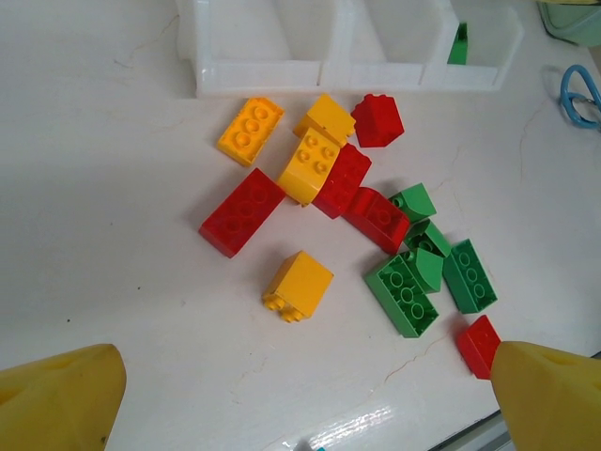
Forward gap along the gripper's axis between gripper tips and the yellow brick seen at (299,287) in mm? Roughly is fine. Digits only.
147
how far sideways is the yellow brick seen at (299,287) from the tool tip
In mm, please. Roughly is fine. Digits only. Count right as positive.
-4
